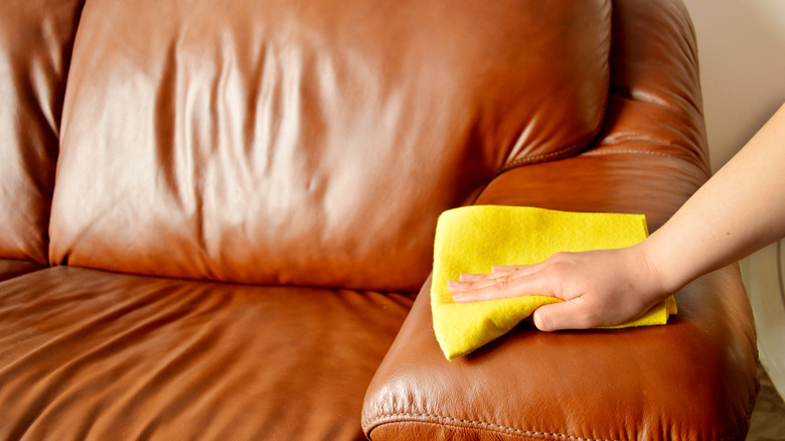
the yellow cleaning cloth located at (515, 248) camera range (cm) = 71.2
